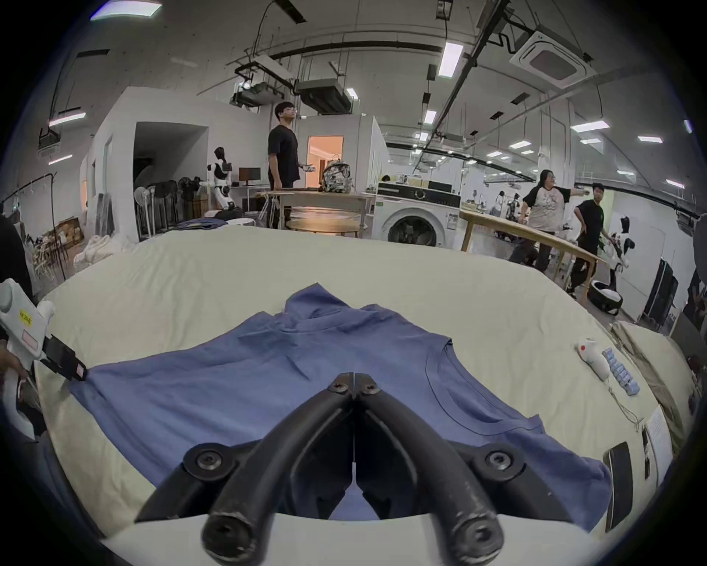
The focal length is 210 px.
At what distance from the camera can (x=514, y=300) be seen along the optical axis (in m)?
0.50

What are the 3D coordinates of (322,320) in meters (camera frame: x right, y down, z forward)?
(-0.054, 0.065, 0.357)

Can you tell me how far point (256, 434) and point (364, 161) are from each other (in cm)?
658.3

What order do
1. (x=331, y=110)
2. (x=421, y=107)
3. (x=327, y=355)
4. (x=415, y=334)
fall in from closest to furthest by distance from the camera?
(x=327, y=355) < (x=415, y=334) < (x=331, y=110) < (x=421, y=107)

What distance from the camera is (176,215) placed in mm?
3486

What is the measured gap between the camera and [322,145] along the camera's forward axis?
5717 millimetres

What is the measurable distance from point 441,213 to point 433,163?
787.3cm

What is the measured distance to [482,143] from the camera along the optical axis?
20.395 ft

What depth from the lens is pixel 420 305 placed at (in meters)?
0.45

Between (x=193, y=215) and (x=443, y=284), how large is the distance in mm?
5104

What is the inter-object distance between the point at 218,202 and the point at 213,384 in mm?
4130

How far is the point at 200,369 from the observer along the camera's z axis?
0.23 metres

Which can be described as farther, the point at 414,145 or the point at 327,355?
the point at 414,145

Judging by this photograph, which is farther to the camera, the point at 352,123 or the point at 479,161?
the point at 479,161

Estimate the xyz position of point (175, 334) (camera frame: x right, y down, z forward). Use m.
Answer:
(-0.317, 0.092, 0.276)

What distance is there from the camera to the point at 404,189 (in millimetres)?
1279

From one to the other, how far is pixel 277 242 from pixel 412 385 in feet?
2.40

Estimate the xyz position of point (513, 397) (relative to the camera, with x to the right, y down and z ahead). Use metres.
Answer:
(0.239, 0.170, 0.221)

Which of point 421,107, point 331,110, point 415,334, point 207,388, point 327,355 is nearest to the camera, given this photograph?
point 207,388

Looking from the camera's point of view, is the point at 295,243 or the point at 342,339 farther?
the point at 295,243

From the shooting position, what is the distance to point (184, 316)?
32.4cm

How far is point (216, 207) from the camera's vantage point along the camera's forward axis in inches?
160.49

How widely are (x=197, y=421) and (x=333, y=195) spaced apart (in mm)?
1541
